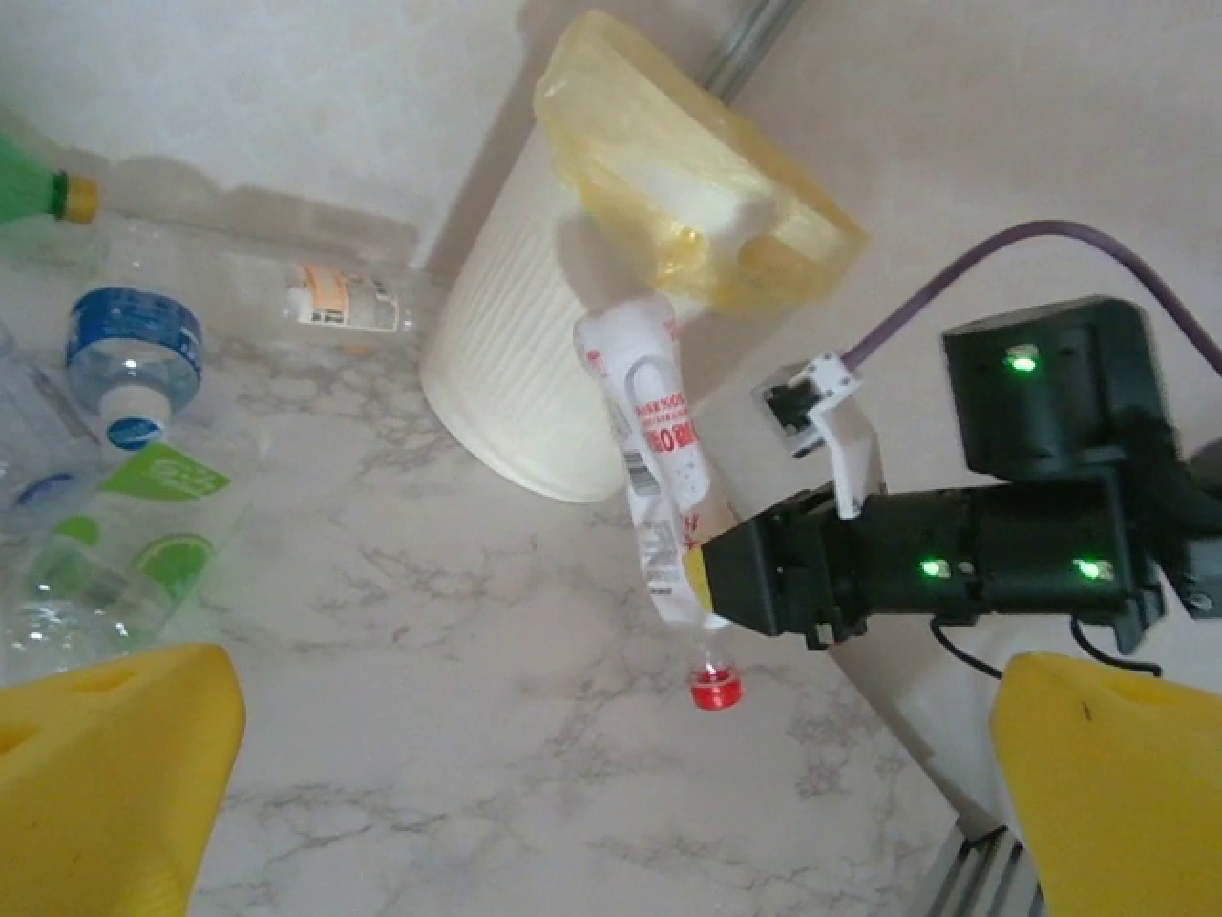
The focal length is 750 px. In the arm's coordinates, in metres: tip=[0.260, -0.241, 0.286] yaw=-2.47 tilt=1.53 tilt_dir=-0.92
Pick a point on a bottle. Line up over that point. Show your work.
Bottle: pixel (86, 600)
Spot straight below the gripper: below the picture
Gap right in the picture ≈ -0.103 m
Gap up in the picture ≈ 0.150 m
Picture right, in the arm's axes = (cos(yaw), sin(yaw)) = (cos(-2.47), sin(-2.47)) = (-0.783, -0.622)
Picture up, in the arm's axes = (-sin(yaw), cos(yaw)) = (0.622, -0.783)
Move = gap right × picture right + gap up × picture up = -0.103 × (-0.783, -0.622) + 0.150 × (0.622, -0.783) = (0.174, -0.053) m
New position = tip + move = (0.260, -0.241) + (0.174, -0.053) = (0.434, -0.294) m
Distance to move = √(0.174² + (-0.053)²) = 0.182 m
Lined up before moving (within 0.02 m)? 0.182 ≥ 0.02, so no
